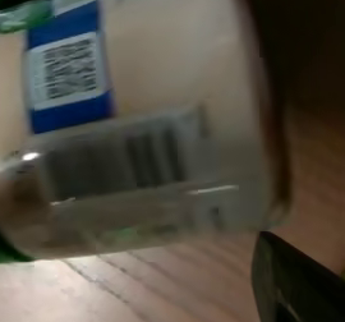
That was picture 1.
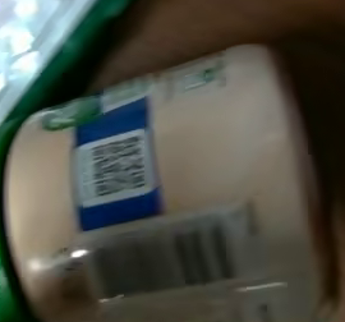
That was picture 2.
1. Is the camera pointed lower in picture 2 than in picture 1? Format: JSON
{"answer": "no"}
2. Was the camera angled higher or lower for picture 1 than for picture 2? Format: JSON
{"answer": "lower"}
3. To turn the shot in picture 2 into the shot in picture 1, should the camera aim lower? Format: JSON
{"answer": "yes"}
